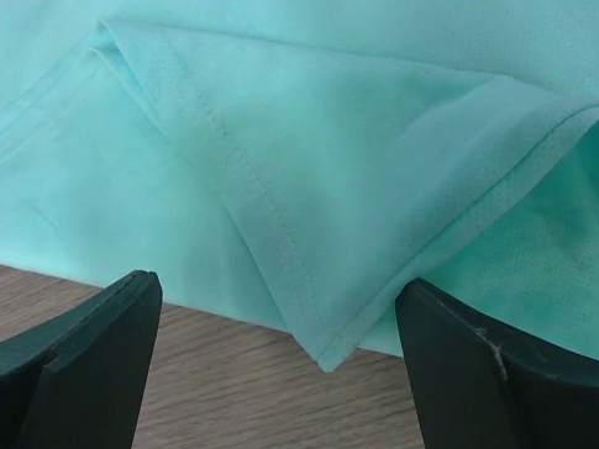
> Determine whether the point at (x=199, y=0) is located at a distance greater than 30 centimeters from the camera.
No.
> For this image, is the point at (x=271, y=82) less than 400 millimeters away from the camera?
Yes.
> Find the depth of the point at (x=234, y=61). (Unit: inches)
7.2 inches, roughly.
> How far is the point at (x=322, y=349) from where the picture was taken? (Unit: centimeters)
I'd say 16.3 centimeters.
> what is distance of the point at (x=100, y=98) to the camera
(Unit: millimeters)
The depth is 203 millimeters.
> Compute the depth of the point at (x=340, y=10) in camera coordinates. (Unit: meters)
Maybe 0.171 meters.
